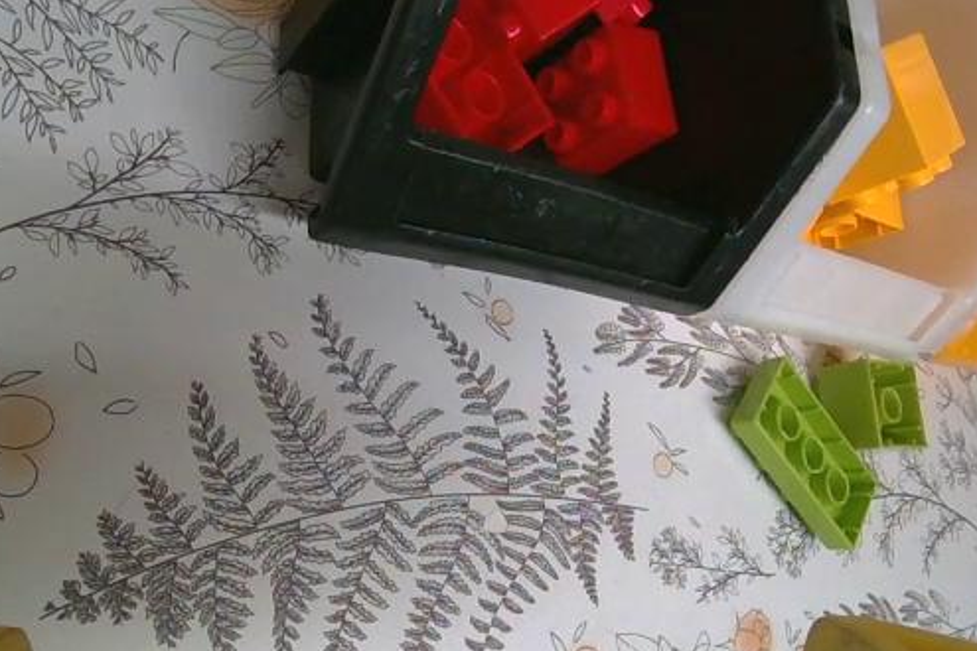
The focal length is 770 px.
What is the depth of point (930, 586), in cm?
30.6
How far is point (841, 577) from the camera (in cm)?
27.6
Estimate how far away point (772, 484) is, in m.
0.27
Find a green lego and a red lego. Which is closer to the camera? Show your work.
Green lego: at (780, 419), depth ~ 25.9 cm
Red lego: at (608, 97), depth ~ 20.7 cm
Comparison: 20.7 < 25.9
Answer: red lego
